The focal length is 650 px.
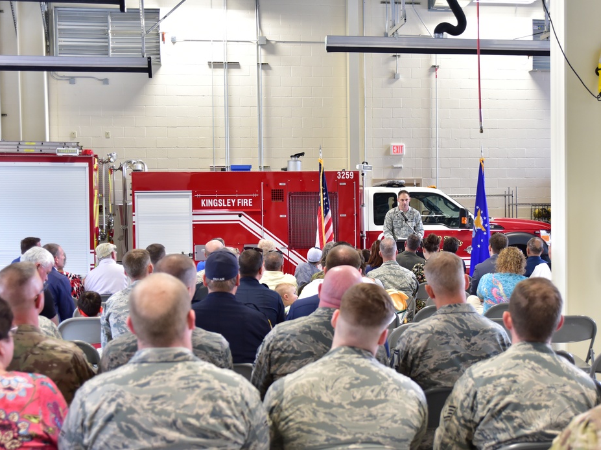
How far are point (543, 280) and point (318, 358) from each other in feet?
3.79

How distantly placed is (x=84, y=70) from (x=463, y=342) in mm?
9166

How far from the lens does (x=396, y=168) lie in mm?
15288

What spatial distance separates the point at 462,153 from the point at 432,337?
12.9 metres

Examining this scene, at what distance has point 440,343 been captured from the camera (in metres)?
3.27

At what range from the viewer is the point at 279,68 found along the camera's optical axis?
15.0 m

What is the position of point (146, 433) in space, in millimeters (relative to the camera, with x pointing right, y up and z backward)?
(-486, -661, -2050)

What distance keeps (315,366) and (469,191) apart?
13.8 m

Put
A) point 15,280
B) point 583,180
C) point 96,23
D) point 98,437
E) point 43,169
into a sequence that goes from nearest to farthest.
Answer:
point 98,437, point 15,280, point 583,180, point 43,169, point 96,23

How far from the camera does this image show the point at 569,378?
8.13ft

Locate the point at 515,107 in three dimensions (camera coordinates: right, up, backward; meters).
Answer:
(5.24, 2.86, -15.85)

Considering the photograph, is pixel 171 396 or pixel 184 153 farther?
pixel 184 153

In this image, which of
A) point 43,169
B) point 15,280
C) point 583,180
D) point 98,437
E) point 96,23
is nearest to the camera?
point 98,437

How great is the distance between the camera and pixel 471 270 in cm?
1032

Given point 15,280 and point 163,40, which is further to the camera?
point 163,40

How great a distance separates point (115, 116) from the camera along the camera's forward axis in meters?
14.5

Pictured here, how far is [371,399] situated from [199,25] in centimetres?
1364

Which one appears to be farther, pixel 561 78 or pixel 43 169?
pixel 43 169

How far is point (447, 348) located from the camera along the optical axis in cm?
326

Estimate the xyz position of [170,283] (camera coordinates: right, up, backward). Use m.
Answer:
(-0.47, -0.21, -2.32)

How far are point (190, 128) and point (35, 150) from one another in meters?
4.06

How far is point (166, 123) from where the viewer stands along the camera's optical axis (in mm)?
14581

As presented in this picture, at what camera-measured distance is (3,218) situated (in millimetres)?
11209
